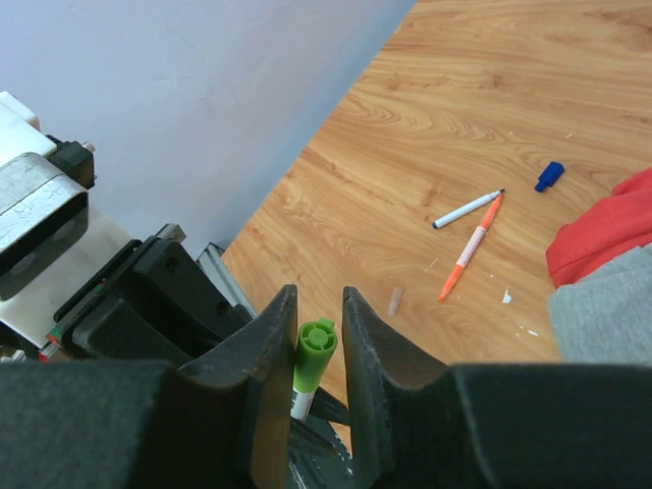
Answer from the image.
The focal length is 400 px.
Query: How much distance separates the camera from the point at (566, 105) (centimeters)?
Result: It's about 43.9 centimeters away.
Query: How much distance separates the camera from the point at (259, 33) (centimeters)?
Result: It's about 67.5 centimeters away.
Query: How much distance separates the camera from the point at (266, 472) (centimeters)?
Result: It's about 6.9 centimeters away.
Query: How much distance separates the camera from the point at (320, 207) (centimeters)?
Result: It's about 63.5 centimeters away.
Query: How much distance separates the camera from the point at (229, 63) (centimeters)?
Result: It's about 67.3 centimeters away.
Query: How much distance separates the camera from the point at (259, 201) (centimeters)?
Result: It's about 81.6 centimeters away.
